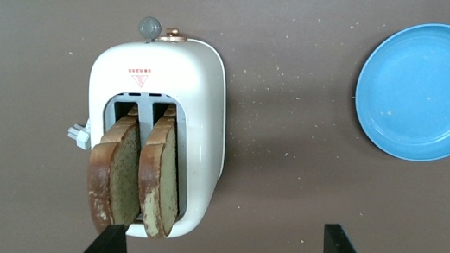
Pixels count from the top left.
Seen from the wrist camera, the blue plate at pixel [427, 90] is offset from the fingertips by twenty-seven centimetres right.
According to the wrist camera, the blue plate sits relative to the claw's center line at five centimetres up.
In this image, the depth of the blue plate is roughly forty-nine centimetres.
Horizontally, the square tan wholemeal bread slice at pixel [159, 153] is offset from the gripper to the left.
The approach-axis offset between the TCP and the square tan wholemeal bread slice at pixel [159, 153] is fourteen centimetres.
